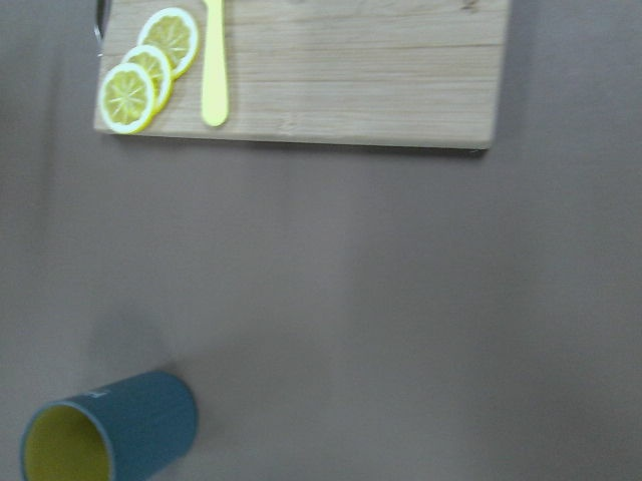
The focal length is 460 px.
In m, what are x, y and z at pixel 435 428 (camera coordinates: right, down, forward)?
(0.079, 0.132, 0.323)

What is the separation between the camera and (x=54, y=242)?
17.35 inches

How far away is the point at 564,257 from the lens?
29.9cm

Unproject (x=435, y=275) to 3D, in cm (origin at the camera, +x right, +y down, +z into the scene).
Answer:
(8.0, 2.5, 32.5)

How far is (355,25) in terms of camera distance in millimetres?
331

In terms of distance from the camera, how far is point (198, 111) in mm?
371

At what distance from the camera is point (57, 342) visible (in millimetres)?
436

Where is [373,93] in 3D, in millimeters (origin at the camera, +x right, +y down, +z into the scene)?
(36, -102, 325)

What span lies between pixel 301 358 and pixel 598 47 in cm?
29.4

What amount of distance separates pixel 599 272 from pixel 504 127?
0.365 ft

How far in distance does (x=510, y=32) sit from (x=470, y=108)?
6.1cm

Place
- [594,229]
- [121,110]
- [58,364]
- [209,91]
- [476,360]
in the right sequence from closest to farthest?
1. [594,229]
2. [476,360]
3. [209,91]
4. [121,110]
5. [58,364]

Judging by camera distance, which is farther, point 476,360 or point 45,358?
point 45,358

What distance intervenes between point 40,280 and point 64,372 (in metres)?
0.091

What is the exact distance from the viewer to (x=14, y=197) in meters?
0.459

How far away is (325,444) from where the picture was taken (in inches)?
13.73

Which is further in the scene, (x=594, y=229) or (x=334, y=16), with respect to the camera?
(x=334, y=16)

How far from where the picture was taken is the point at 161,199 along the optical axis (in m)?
0.402

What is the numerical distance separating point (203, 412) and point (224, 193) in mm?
181

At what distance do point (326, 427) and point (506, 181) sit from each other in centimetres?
22.0

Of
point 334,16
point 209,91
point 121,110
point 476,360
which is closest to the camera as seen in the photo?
point 476,360

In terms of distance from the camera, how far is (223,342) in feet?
1.242

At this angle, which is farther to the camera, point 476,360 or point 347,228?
point 347,228
